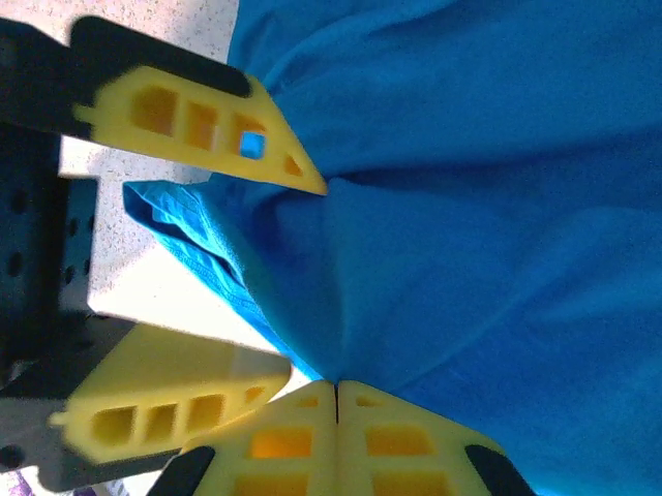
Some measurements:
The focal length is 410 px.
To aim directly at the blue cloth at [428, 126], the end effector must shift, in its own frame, up.
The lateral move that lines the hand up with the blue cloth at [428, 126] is 0.05 m right.
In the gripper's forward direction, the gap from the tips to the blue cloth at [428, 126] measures 0.15 m.
